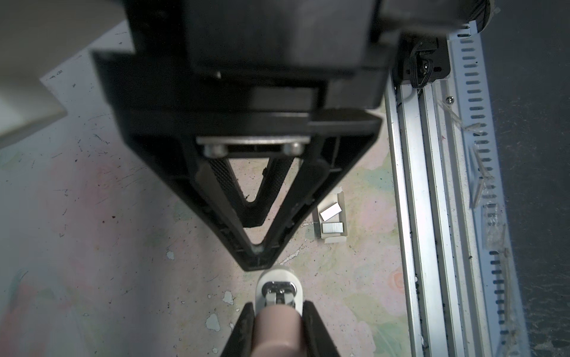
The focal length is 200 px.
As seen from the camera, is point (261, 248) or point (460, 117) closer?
point (261, 248)

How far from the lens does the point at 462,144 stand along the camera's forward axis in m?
0.264

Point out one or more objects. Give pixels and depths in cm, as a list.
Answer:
- stapler [278, 327]: 7.6 cm
- metal rail [413, 216]: 26.3 cm
- staples [332, 228]: 25.9 cm

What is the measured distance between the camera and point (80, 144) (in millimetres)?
292

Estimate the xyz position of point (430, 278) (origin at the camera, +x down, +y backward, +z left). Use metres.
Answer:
(0.100, -0.255, -0.195)

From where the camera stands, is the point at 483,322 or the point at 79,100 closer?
the point at 483,322

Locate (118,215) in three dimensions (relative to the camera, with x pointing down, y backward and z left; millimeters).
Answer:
(26, -280, 222)

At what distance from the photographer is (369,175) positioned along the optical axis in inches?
10.61

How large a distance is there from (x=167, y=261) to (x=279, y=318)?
24.6 cm

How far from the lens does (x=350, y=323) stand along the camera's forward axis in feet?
0.832

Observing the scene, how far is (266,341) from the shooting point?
0.072 m

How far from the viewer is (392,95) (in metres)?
0.277

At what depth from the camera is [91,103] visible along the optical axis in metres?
0.297

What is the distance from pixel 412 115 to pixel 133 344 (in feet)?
1.546

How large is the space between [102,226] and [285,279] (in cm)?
30.7

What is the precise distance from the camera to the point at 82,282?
27.4 cm

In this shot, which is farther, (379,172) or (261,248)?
(379,172)

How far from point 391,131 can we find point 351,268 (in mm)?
180
